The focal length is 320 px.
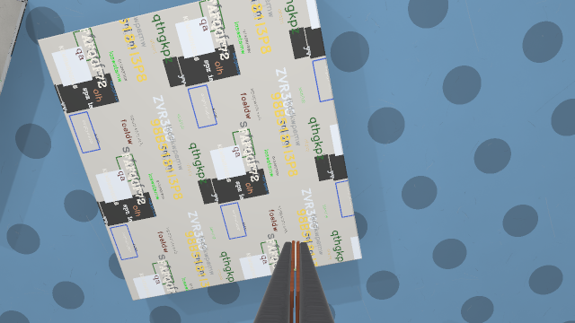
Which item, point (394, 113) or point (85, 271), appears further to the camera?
point (85, 271)

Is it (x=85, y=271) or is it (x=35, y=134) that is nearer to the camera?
(x=35, y=134)

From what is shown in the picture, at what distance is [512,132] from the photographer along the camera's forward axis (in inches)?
8.95

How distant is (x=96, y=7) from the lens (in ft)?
0.699

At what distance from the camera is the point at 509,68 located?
0.218 m

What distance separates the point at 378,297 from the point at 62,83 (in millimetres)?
269

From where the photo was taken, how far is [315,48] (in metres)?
0.192

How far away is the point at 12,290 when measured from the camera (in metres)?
0.262

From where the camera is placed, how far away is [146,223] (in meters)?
0.219

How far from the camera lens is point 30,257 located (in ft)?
0.838

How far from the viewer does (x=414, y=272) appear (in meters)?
0.253

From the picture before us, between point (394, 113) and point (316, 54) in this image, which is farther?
point (394, 113)

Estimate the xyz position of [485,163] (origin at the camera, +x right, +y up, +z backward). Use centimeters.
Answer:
(14.2, -0.2, -23.3)

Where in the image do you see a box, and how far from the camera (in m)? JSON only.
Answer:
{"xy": [207, 140], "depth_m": 0.205}

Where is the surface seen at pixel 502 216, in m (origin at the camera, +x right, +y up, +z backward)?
(0.160, -0.041, -0.242)

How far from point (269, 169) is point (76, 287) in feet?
0.630

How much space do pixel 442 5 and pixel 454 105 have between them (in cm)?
6.5

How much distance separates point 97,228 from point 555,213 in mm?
345
